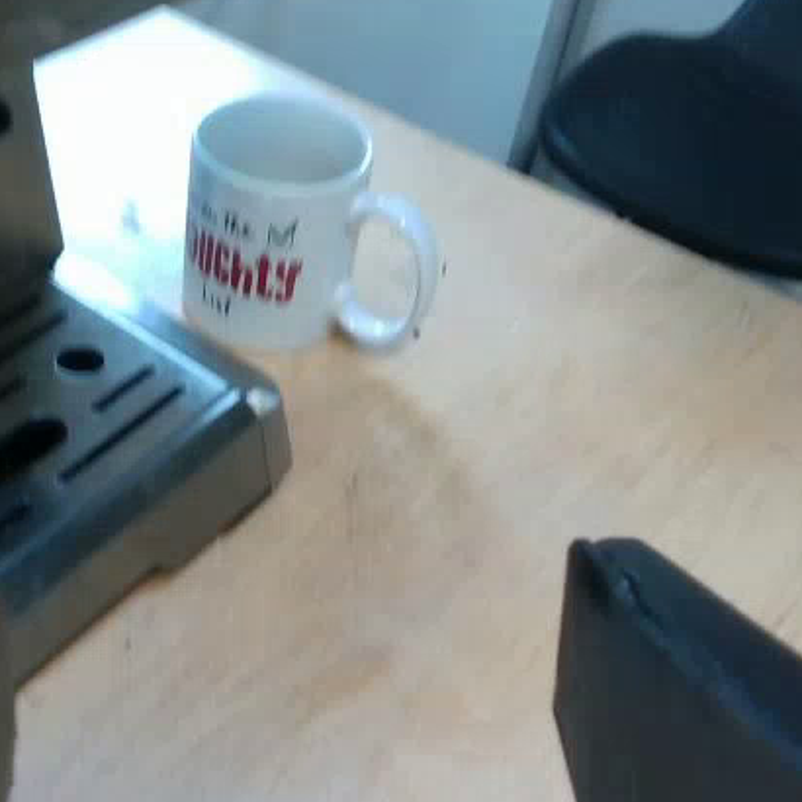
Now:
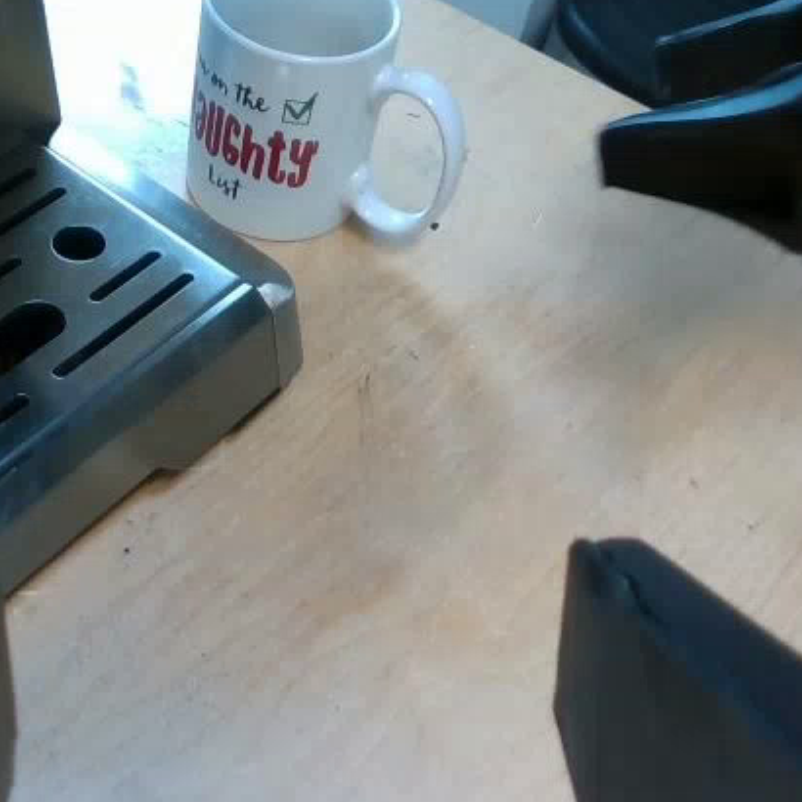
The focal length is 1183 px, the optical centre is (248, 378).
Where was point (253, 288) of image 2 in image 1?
[242, 397]
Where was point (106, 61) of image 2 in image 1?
[108, 196]
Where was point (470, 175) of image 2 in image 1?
[449, 287]
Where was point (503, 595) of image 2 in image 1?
[487, 679]
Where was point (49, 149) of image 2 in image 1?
[51, 280]
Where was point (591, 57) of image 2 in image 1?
[578, 174]
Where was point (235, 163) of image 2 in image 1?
[226, 283]
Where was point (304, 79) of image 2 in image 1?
[286, 206]
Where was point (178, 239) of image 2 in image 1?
[173, 354]
